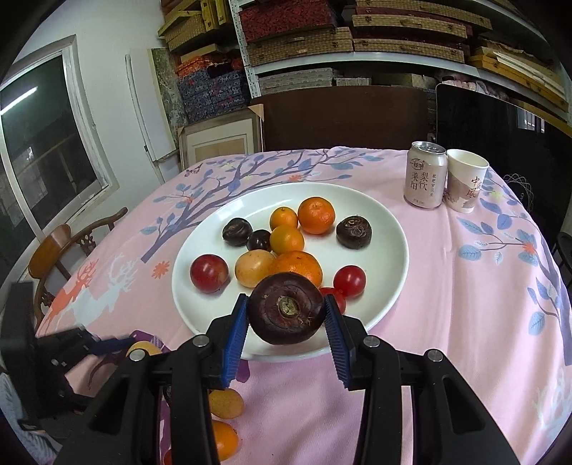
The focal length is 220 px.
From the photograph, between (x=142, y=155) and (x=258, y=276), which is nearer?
(x=258, y=276)

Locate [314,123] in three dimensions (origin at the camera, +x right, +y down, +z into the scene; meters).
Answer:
(0.129, -0.589, 0.953)

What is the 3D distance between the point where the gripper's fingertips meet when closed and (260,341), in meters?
0.066

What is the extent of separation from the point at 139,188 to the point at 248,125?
789mm

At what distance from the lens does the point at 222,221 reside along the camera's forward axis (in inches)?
11.81

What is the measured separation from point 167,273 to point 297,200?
0.698ft

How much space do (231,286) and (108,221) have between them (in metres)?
0.933

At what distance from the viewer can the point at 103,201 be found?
3.065ft

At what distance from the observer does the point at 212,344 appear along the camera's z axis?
76 mm

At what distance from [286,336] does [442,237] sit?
24.4cm

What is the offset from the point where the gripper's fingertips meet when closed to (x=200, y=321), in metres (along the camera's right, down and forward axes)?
(-0.080, 0.033, 0.051)

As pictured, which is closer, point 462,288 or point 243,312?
point 243,312

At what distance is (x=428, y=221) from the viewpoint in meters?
0.261

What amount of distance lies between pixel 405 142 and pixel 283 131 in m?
0.611

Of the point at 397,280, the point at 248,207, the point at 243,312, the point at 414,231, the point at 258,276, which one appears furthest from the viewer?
the point at 248,207

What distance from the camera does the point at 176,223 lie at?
37.1 centimetres

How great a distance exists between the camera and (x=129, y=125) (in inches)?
36.86

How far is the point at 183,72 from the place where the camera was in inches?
40.83

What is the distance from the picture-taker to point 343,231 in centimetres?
23.9

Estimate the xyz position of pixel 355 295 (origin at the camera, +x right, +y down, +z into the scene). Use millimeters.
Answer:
(59, 44, 181)

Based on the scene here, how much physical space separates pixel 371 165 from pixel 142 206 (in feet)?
1.766

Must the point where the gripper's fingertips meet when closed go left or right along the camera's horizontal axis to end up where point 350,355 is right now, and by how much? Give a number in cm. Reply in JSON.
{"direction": "right", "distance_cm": 2.2}

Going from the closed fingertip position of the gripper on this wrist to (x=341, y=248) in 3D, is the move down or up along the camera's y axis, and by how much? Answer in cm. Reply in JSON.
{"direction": "up", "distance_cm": 3.2}

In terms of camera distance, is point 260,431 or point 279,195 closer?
point 260,431

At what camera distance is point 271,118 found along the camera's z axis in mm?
1011

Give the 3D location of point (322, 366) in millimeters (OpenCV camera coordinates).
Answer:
(28, 98, 158)

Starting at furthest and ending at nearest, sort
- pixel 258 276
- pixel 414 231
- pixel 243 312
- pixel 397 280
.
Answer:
pixel 414 231
pixel 258 276
pixel 397 280
pixel 243 312
